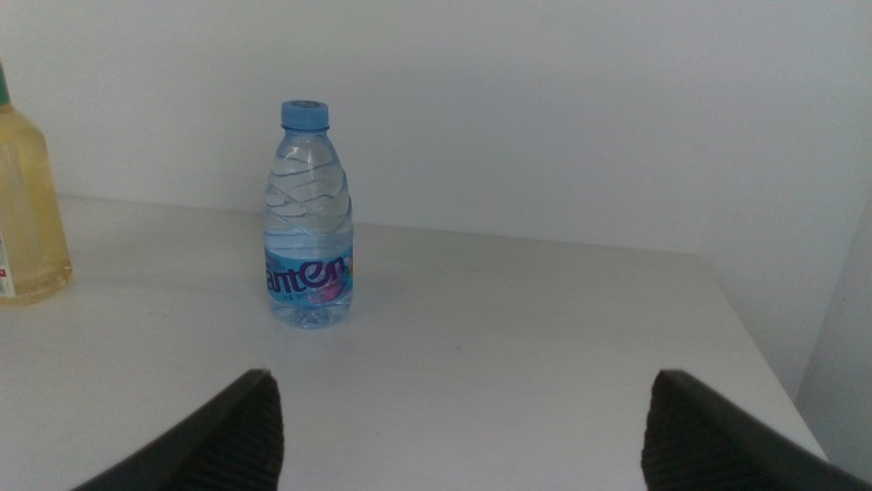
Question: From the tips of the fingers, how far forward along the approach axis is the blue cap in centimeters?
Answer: 33.2 cm.

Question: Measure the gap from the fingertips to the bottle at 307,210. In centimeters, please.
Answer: 34.4 cm.

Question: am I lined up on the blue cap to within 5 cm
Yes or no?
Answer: No.

